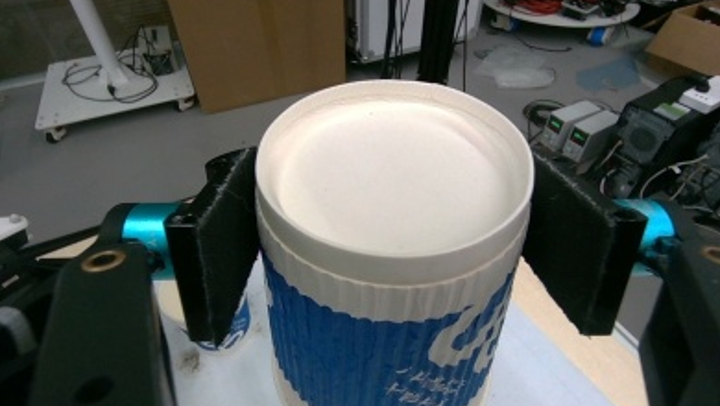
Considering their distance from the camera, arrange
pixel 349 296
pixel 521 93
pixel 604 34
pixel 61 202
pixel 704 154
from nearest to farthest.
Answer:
pixel 349 296
pixel 704 154
pixel 61 202
pixel 521 93
pixel 604 34

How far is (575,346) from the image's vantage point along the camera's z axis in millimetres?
425

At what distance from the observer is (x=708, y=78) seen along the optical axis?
1323mm

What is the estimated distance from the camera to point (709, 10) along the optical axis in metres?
2.02

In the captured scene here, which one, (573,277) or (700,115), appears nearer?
(573,277)

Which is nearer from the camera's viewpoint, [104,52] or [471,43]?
[104,52]

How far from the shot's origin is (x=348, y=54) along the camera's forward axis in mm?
2063

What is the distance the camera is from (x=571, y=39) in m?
2.45

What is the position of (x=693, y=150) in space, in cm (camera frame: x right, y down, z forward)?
(112.5, -17.8, 135.6)

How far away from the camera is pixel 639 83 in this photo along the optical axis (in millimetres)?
2073

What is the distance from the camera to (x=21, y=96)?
197.5 centimetres

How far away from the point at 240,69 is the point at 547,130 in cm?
136.0

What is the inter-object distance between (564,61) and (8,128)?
2826 millimetres

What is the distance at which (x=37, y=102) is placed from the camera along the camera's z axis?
193.5 centimetres

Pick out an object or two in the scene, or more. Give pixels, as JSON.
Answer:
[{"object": "blue cup", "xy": [392, 253]}]

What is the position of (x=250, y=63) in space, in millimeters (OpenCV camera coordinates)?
(-498, -632, 1799)

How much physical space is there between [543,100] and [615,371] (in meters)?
1.81

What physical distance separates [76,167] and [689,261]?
1945 millimetres
